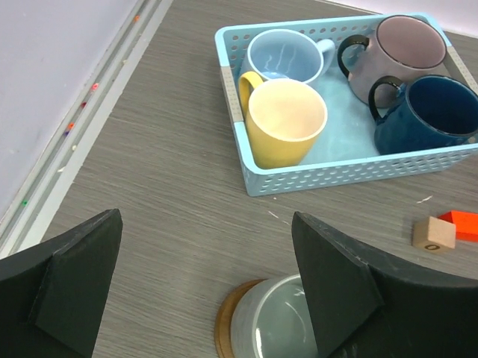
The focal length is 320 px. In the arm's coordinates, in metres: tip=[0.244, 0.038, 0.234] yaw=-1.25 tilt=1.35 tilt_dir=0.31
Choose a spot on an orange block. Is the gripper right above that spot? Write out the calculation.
Orange block: at (470, 225)
Spot straight below the gripper: (200, 291)
Offset right in the image ~ 0.306 m
Offset up in the image ~ 0.067 m
Image right, in the arm's axes = (cos(yaw), sin(yaw)) = (cos(-1.25), sin(-1.25)) = (0.315, -0.949)
Image up, in the arm's axes = (-sin(yaw), cos(yaw)) = (0.949, 0.315)
Move = offset right * image right + offset up * image up = 0.306 * (0.315, -0.949) + 0.067 * (0.949, 0.315) = (0.160, -0.269) m
Goal = tip + move = (0.244, 0.038) + (0.160, -0.269) = (0.404, -0.231) m
Distance to move = sqrt(0.160**2 + (-0.269)**2) = 0.313 m
Lined up (within 0.02 m)? 0.313 >= 0.02, so no
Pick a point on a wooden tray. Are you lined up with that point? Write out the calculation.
Wooden tray: at (223, 323)
Spot straight below the gripper: (200, 291)
Offset right in the image ~ 0.024 m
Offset up in the image ~ -0.033 m
Image right, in the arm's axes = (cos(yaw), sin(yaw)) = (cos(-1.25), sin(-1.25)) = (0.315, -0.949)
Image up, in the arm's axes = (-sin(yaw), cos(yaw)) = (0.949, 0.315)
Move = offset right * image right + offset up * image up = 0.024 * (0.315, -0.949) + (-0.033) * (0.949, 0.315) = (-0.024, -0.033) m
Goal = tip + move = (0.244, 0.038) + (-0.024, -0.033) = (0.220, 0.005) m
Distance to move = sqrt((-0.024)**2 + (-0.033)**2) = 0.041 m
Lined up (within 0.02 m)? 0.041 >= 0.02, so no
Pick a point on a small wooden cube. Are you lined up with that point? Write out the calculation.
Small wooden cube: at (434, 233)
Spot straight below the gripper: (200, 291)
Offset right in the image ~ 0.258 m
Offset up in the image ~ 0.056 m
Image right, in the arm's axes = (cos(yaw), sin(yaw)) = (cos(-1.25), sin(-1.25)) = (0.315, -0.949)
Image up, in the arm's axes = (-sin(yaw), cos(yaw)) = (0.949, 0.315)
Move = offset right * image right + offset up * image up = 0.258 * (0.315, -0.949) + 0.056 * (0.949, 0.315) = (0.134, -0.227) m
Goal = tip + move = (0.244, 0.038) + (0.134, -0.227) = (0.378, -0.189) m
Distance to move = sqrt(0.134**2 + (-0.227)**2) = 0.264 m
Lined up (within 0.02 m)? 0.264 >= 0.02, so no
